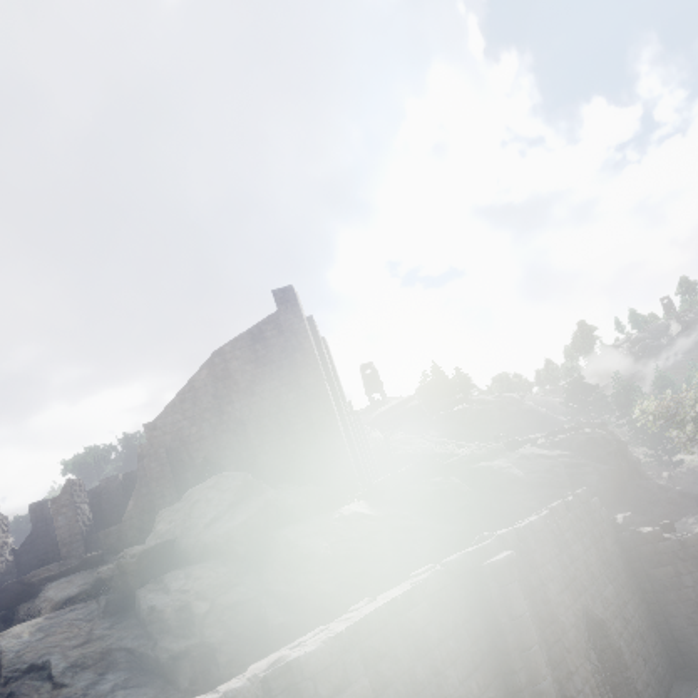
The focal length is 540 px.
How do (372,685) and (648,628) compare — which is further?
(648,628)

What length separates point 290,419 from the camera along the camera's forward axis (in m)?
30.3

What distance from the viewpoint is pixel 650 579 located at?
1677cm

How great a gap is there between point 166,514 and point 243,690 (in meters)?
21.8

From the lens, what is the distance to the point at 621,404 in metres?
58.9

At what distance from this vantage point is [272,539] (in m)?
21.7

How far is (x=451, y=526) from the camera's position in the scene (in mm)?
22774

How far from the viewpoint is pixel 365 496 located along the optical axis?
25.7m

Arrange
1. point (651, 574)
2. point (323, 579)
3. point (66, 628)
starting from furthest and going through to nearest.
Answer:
point (66, 628), point (323, 579), point (651, 574)

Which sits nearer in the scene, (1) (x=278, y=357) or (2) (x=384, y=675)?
(2) (x=384, y=675)

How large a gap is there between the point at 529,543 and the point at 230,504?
14.4 m

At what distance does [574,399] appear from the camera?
236 feet

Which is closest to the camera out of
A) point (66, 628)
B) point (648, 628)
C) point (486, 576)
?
point (486, 576)

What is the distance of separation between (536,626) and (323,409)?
1939cm

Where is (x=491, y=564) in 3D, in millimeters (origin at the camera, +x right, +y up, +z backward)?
(3024, -4635, -10673)

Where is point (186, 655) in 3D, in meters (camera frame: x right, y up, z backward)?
(-5.54, -10.71, -18.33)

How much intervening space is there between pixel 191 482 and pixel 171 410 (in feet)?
13.9

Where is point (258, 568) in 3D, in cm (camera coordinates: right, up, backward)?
(-362, -914, -2173)

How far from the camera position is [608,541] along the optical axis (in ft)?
54.0

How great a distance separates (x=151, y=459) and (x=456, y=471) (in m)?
16.6

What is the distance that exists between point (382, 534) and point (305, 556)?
11.1 feet

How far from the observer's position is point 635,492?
2919 centimetres

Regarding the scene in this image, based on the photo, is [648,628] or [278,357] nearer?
[648,628]
